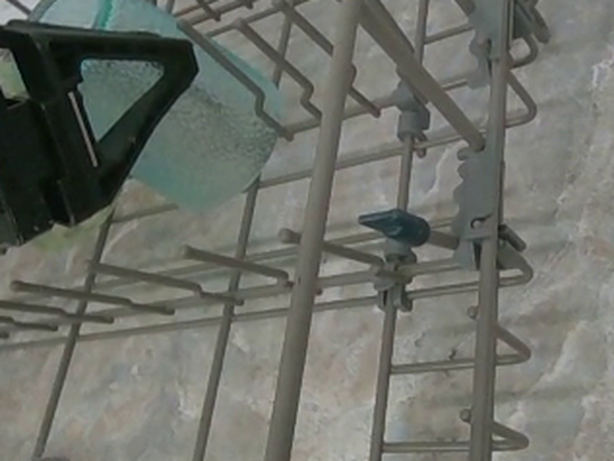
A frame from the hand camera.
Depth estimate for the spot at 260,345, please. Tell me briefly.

14.9 inches or so.

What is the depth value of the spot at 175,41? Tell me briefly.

I'd estimate 12.3 inches.

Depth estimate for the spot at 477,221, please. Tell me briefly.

Close to 8.9 inches.

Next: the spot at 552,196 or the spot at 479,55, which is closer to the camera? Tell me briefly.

It's the spot at 479,55.

